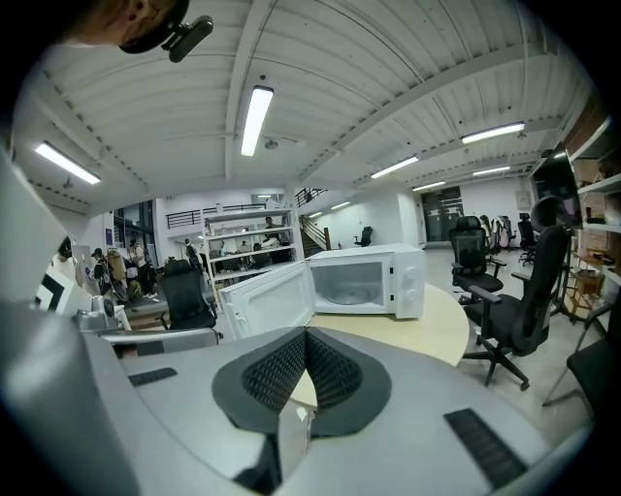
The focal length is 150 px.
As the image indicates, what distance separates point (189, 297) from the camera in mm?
1428

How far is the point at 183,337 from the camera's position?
9.3 centimetres

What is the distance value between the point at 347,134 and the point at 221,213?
2.772 meters

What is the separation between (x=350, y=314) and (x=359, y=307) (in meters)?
0.061

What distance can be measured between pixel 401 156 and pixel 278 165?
304.7 centimetres

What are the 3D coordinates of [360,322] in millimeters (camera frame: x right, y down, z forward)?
(203, 258, 512)

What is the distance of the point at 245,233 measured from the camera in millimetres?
2816

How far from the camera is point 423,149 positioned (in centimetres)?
248.5

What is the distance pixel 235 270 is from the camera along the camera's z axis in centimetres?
320.1

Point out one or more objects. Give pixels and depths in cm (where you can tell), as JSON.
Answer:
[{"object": "plate", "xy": [350, 300], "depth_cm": 60.2}, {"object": "microwave", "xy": [374, 282]}]

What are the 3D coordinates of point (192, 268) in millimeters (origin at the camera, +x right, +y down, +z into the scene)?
(-1417, 178, 1543)

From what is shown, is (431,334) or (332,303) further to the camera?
(332,303)

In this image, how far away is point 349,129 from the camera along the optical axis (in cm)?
203.4

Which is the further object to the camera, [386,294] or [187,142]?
[187,142]

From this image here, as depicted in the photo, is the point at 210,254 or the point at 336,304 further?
the point at 210,254

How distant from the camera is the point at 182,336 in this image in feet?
0.305

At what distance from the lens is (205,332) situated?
0.112 m

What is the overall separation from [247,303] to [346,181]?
508.9 centimetres
